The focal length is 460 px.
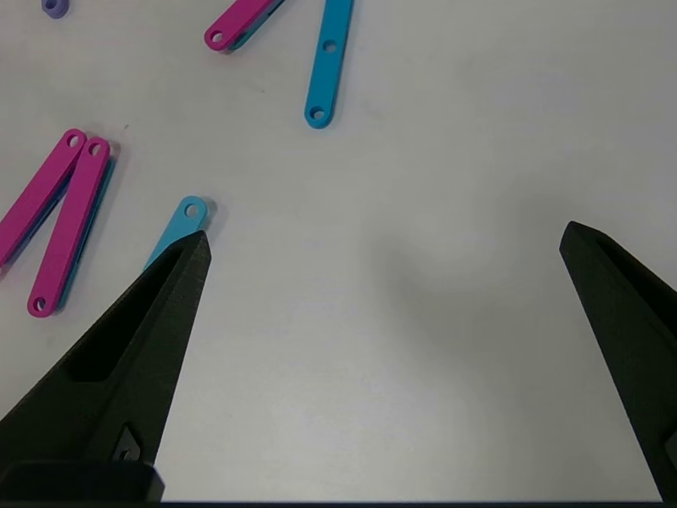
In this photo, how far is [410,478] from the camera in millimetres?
251

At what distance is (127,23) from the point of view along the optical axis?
1.175ft

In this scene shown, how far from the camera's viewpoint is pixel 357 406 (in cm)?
26.5

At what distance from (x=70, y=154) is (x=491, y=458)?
338 millimetres

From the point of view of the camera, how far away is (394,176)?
29.2 cm

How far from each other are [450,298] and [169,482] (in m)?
0.20

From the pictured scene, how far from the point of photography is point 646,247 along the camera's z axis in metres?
0.26

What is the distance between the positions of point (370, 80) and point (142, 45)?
179 mm

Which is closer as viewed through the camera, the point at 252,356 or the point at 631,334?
the point at 631,334

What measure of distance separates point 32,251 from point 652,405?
37.2cm

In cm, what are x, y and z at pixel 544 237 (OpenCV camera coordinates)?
(12.2, -1.0, 26.7)

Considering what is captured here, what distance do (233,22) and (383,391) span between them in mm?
268

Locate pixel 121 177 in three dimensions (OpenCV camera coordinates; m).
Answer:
(-0.154, -0.054, 0.329)

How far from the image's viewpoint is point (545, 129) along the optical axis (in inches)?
11.09

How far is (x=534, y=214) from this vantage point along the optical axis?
0.27 meters

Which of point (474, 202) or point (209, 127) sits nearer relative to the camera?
point (474, 202)

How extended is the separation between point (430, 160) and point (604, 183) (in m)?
0.10

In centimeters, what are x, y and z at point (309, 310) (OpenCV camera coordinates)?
(-1.8, 3.5, 28.3)

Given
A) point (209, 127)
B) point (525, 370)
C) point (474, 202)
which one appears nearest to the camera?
point (525, 370)

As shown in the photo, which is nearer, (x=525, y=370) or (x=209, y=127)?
(x=525, y=370)

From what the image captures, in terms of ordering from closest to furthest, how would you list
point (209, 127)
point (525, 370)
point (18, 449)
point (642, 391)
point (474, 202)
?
point (18, 449), point (642, 391), point (525, 370), point (474, 202), point (209, 127)

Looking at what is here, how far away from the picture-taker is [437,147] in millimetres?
292

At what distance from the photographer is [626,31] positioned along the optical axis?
28.6 cm
